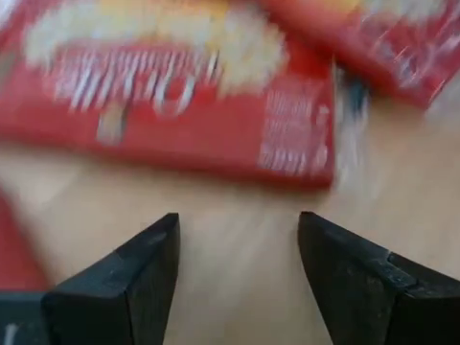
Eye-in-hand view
- Sorting detections by x descending, would the red popcorn packet @ <426, 47> come before or after an object sitting exactly at the image centre?
- Before
- Suppose you trimmed away the left half of the picture. Would most of the red popcorn packet @ <426, 47> remain?
- Yes
